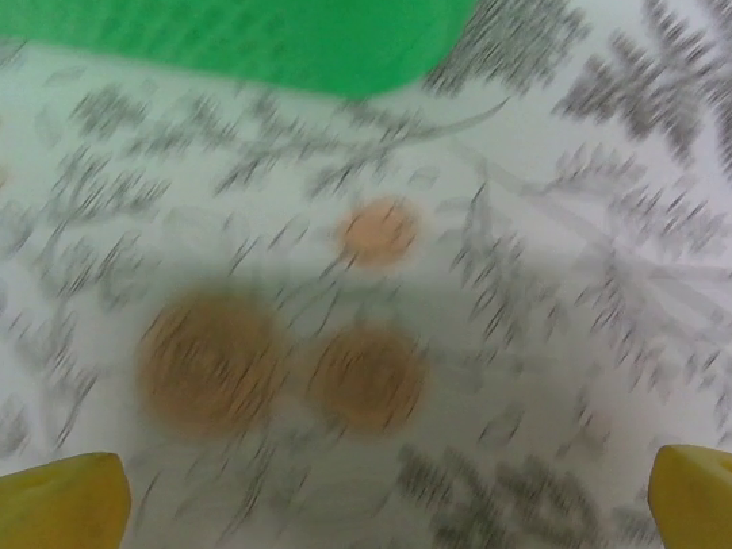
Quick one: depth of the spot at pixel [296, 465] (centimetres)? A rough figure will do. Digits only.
13
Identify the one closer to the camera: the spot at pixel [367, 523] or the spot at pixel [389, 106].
spot at pixel [367, 523]
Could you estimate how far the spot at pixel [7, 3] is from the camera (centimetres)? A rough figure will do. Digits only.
15
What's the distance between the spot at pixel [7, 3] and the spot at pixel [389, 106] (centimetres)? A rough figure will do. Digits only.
11
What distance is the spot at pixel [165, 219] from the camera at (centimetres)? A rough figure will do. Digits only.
15
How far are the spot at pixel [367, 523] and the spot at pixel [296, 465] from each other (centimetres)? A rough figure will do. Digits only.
2
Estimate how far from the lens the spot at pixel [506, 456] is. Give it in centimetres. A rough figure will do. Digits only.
12
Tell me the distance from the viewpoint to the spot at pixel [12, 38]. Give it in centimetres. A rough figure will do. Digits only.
17
